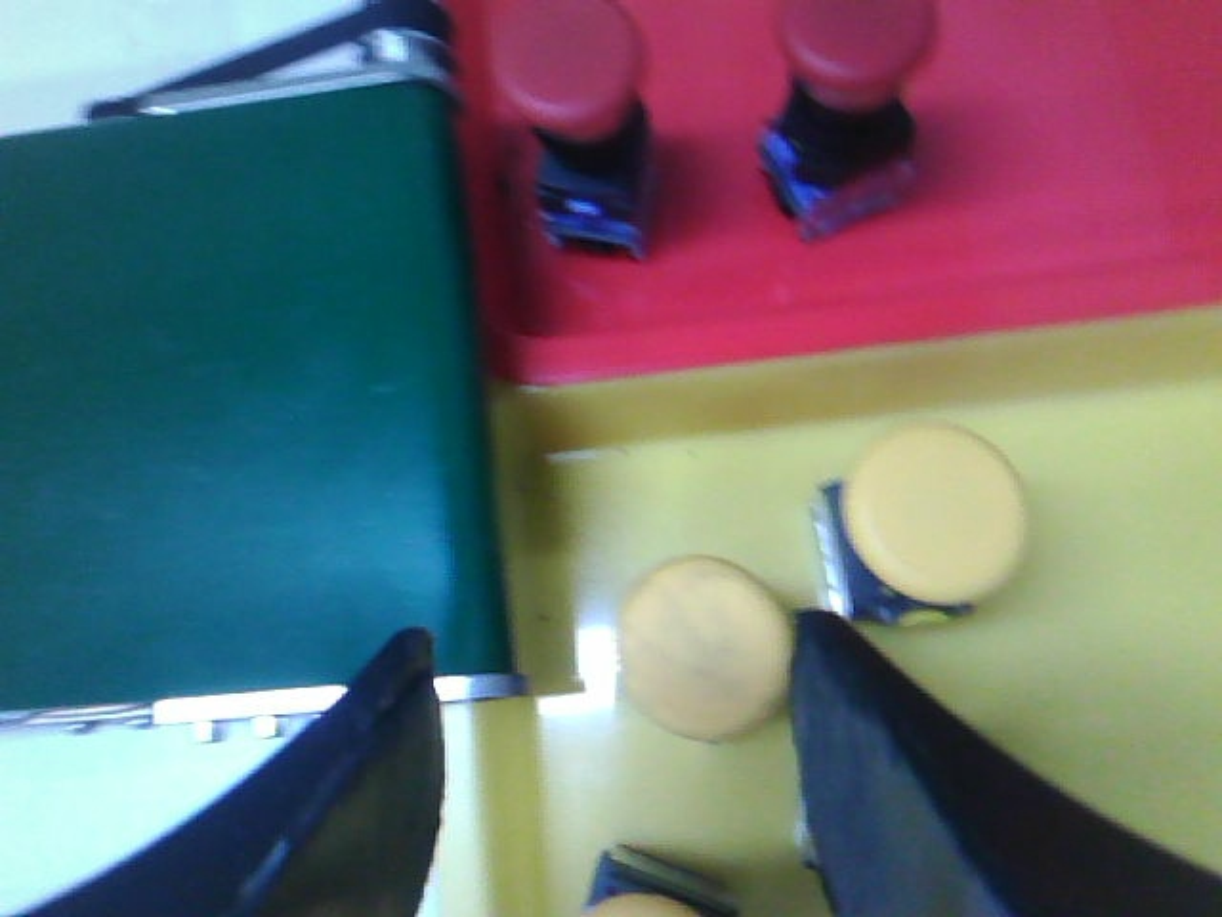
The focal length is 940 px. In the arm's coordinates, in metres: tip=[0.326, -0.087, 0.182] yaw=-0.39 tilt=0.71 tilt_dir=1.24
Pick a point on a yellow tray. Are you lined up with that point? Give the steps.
Yellow tray: at (1089, 669)
Spot straight below the gripper: (650, 729)
Gap right in the image ≈ 0.120 m
Gap up in the image ≈ 0.017 m
Image right, in the arm's axes = (cos(yaw), sin(yaw)) = (cos(-0.39), sin(-0.39)) = (0.925, -0.380)
Image up, in the arm's axes = (-sin(yaw), cos(yaw)) = (0.380, 0.925)
Move = gap right × image right + gap up × image up = 0.120 × (0.925, -0.380) + 0.017 × (0.380, 0.925) = (0.117, -0.030) m
Target = tip + move = (0.326, -0.087) + (0.117, -0.030) = (0.443, -0.117) m
Distance to move = √(0.117² + (-0.030)²) = 0.121 m
Lined up (within 0.02 m)? 0.121 ≥ 0.02, so no
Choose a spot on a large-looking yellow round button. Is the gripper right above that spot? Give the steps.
Large-looking yellow round button: at (936, 516)
Spot straight below the gripper: (650, 729)
Gap right in the image ≈ 0.062 m
Gap up in the image ≈ 0.041 m
Image right, in the arm's axes = (cos(yaw), sin(yaw)) = (cos(-0.39), sin(-0.39)) = (0.925, -0.380)
Image up, in the arm's axes = (-sin(yaw), cos(yaw)) = (0.380, 0.925)
Move = gap right × image right + gap up × image up = 0.062 × (0.925, -0.380) + 0.041 × (0.380, 0.925) = (0.073, 0.014) m
Target = tip + move = (0.326, -0.087) + (0.073, 0.014) = (0.399, -0.073) m
Distance to move = √(0.073² + 0.014²) = 0.074 m
Lined up (within 0.02 m)? 0.074 ≥ 0.02, so no
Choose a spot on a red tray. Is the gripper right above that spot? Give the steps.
Red tray: at (1066, 201)
Spot straight below the gripper: (650, 729)
Gap right in the image ≈ 0.134 m
Gap up in the image ≈ 0.157 m
Image right, in the arm's axes = (cos(yaw), sin(yaw)) = (cos(-0.39), sin(-0.39)) = (0.925, -0.380)
Image up, in the arm's axes = (-sin(yaw), cos(yaw)) = (0.380, 0.925)
Move = gap right × image right + gap up × image up = 0.134 × (0.925, -0.380) + 0.157 × (0.380, 0.925) = (0.184, 0.094) m
Target = tip + move = (0.326, -0.087) + (0.184, 0.094) = (0.510, 0.007) m
Distance to move = √(0.184² + 0.094²) = 0.207 m
Lined up (within 0.02 m)? 0.207 ≥ 0.02, so no
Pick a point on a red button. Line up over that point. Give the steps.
Red button: at (566, 56)
Spot straight below the gripper: (650, 729)
Gap right in the image ≈ -0.014 m
Gap up in the image ≈ 0.158 m
Image right, in the arm's axes = (cos(yaw), sin(yaw)) = (cos(-0.39), sin(-0.39)) = (0.925, -0.380)
Image up, in the arm's axes = (-sin(yaw), cos(yaw)) = (0.380, 0.925)
Move = gap right × image right + gap up × image up = -0.014 × (0.925, -0.380) + 0.158 × (0.380, 0.925) = (0.047, 0.151) m
Target = tip + move = (0.326, -0.087) + (0.047, 0.151) = (0.373, 0.064) m
Distance to move = √(0.047² + 0.151²) = 0.158 m
Already lined up (within 0.02 m)? 0.158 ≥ 0.02, so no
